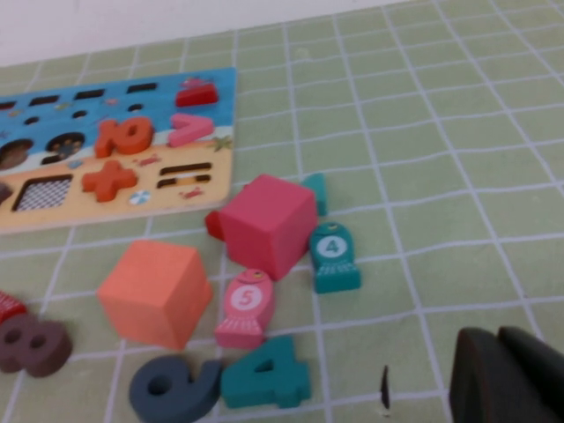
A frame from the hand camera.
width check, the red cube seen at (269, 225) vs 0.1 m: is it wider
Answer in JSON.
Answer:
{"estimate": false}
How far does the camera sit from the red cube seen at (269, 225) in meters? Answer in JSON.
Answer:
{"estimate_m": 0.263}
